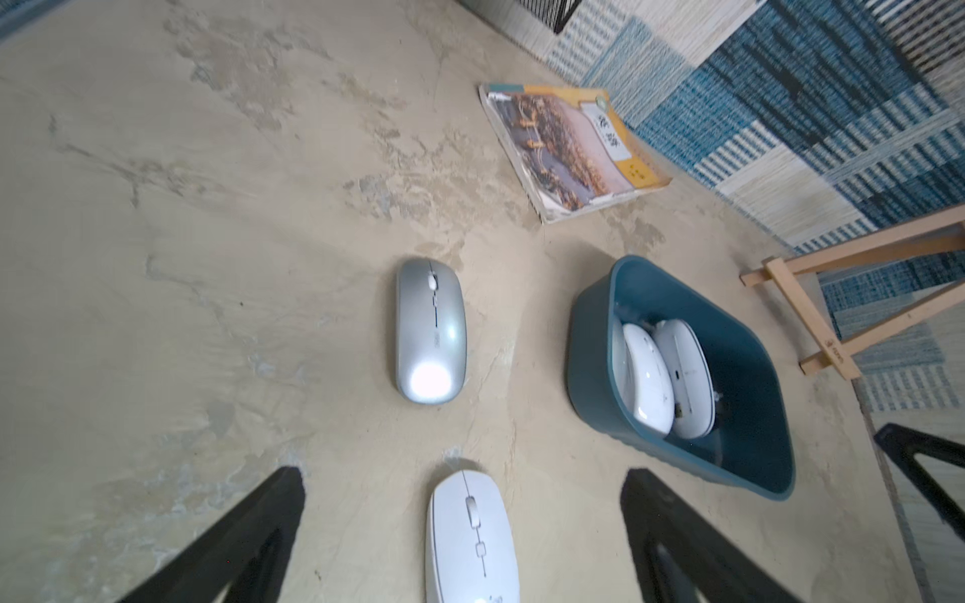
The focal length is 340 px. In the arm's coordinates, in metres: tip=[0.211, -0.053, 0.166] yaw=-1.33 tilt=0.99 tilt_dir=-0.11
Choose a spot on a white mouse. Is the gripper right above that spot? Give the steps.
White mouse: pixel (470, 538)
Spot straight below the gripper: (360, 471)
Gap right in the image ≈ 0.065 m
Gap up in the image ≈ -0.036 m
Image right, in the arm's axes = (cos(yaw), sin(yaw)) = (cos(-1.33), sin(-1.33)) = (0.238, -0.971)
Image up, in the arm's axes = (-sin(yaw), cos(yaw)) = (0.971, 0.238)
Move = gap right × image right + gap up × image up = 0.065 × (0.238, -0.971) + (-0.036) × (0.971, 0.238) = (-0.019, -0.072) m
Target = tip + move = (0.211, -0.053) + (-0.019, -0.072) = (0.192, -0.125) m
Length of the move = √((-0.019)² + (-0.072)²) = 0.074 m
Lined up (within 0.02 m)? 0.074 ≥ 0.02, so no
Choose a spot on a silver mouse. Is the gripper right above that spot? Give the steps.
Silver mouse: pixel (430, 329)
Spot straight below the gripper: (360, 471)
Gap right in the image ≈ 0.034 m
Gap up in the image ≈ 0.086 m
Image right, in the arm's axes = (cos(yaw), sin(yaw)) = (cos(-1.33), sin(-1.33)) = (0.238, -0.971)
Image up, in the arm's axes = (-sin(yaw), cos(yaw)) = (0.971, 0.238)
Move = gap right × image right + gap up × image up = 0.034 × (0.238, -0.971) + 0.086 × (0.971, 0.238) = (0.092, -0.013) m
Target = tip + move = (0.211, -0.053) + (0.092, -0.013) = (0.303, -0.066) m
Length of the move = √(0.092² + (-0.013)²) = 0.093 m
Lined up (within 0.02 m)? 0.093 ≥ 0.02, so no
